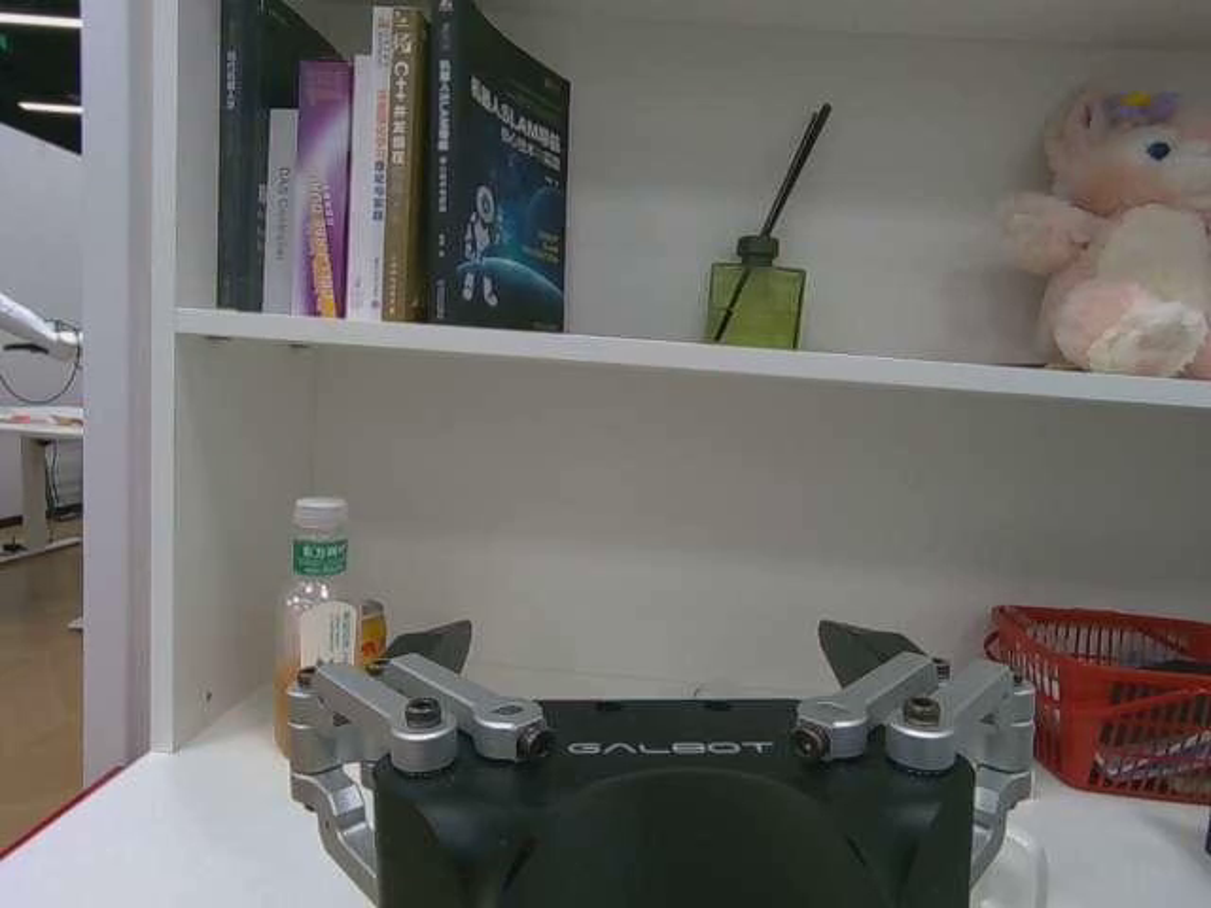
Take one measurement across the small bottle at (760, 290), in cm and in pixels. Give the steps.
Real size ≈ 8.8 cm
Opposite edges: (708, 287), (802, 294)
Size in the image = √((802 − 708)² + (294 − 287)²) = 94 px
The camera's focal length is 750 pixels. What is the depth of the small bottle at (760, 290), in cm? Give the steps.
Depth = focal length × real size ÷ size in the image = 750 × 8.8 ÷ 94 = 70.2 cm
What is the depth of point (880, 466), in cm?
75.5
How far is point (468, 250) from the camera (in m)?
0.59
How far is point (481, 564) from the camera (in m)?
0.79
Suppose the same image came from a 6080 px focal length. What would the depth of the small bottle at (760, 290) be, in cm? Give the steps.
Depth = focal length × real size ÷ size in the image = 6080 × 8.8 ÷ 94 = 569.2 cm
